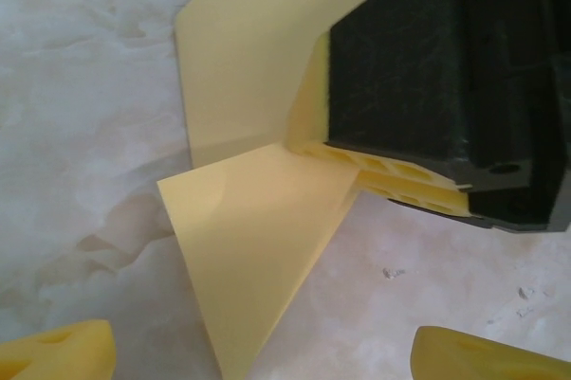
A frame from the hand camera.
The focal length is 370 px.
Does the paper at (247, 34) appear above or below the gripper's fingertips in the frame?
above
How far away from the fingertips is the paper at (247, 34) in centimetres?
approximately 16.0cm
